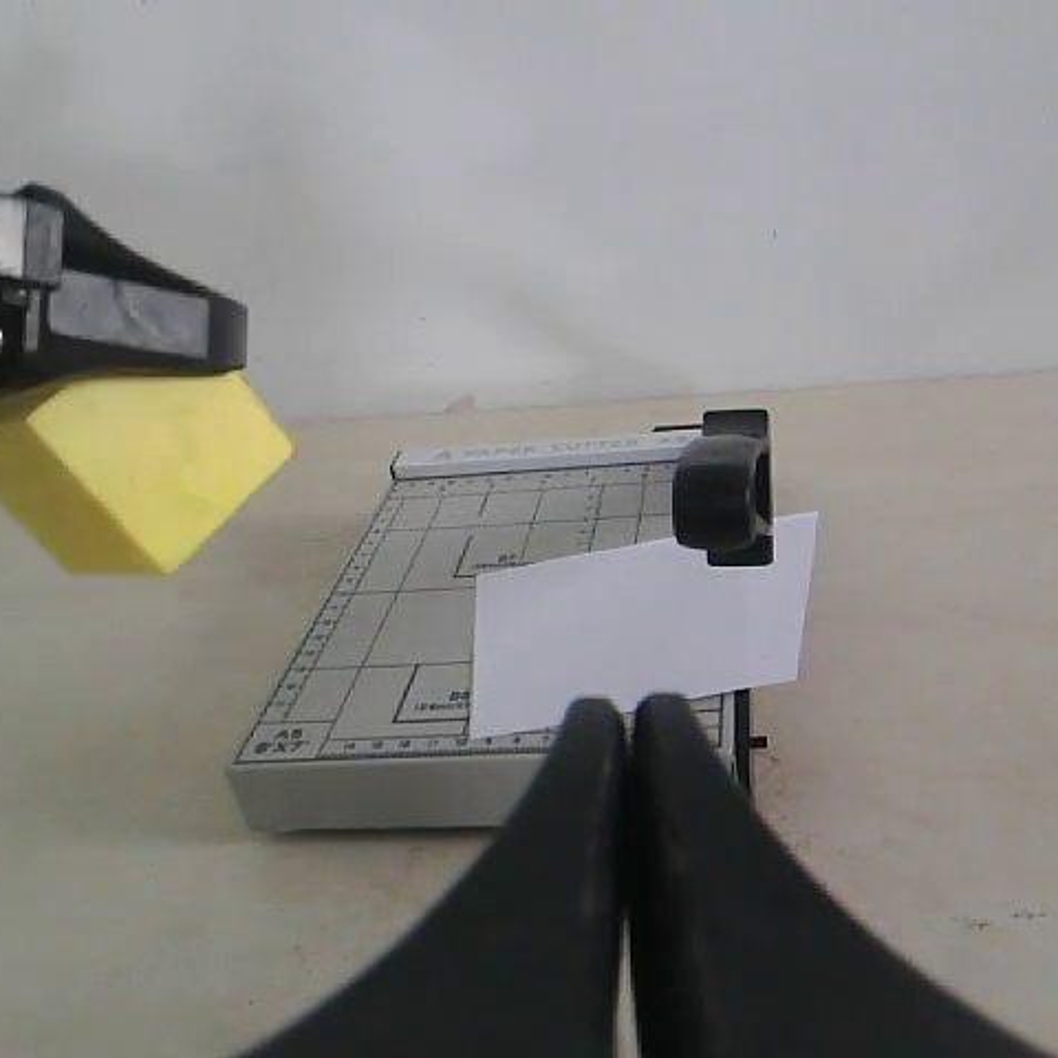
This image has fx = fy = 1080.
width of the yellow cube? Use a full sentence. The yellow cube is approximately 5.7 cm in width.
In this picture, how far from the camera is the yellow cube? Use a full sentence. The distance from the camera to the yellow cube is 28.0 cm.
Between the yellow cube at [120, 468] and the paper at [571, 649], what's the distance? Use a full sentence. Measured in 3D, the distance from the yellow cube at [120, 468] to the paper at [571, 649] is 18.2 cm.
